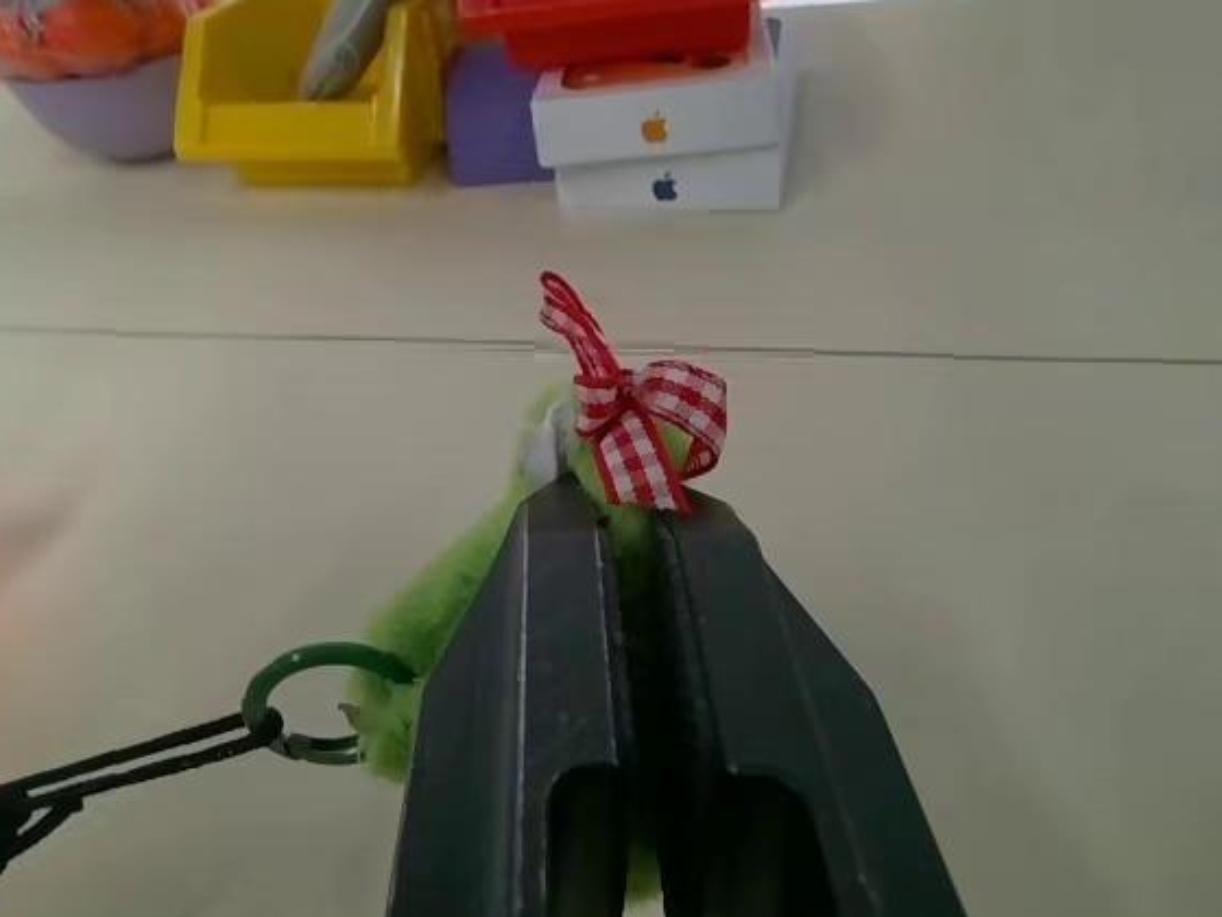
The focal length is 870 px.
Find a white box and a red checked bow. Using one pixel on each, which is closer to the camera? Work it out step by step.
White box: at (701, 110), depth ≈ 34.3 cm
Red checked bow: at (625, 400), depth ≈ 8.4 cm
Depths: 8.4 < 34.3
Closer to the camera: red checked bow
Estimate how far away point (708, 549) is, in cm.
7.6
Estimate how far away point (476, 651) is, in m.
0.068
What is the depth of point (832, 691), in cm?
6.5
